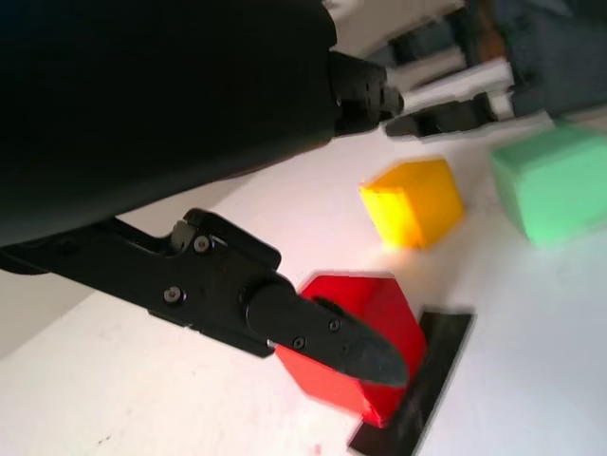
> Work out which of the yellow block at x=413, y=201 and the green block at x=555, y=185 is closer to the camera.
green block
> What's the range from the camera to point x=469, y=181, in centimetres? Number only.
27.7
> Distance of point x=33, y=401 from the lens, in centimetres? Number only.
31.9
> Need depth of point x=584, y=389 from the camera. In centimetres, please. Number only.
12.6
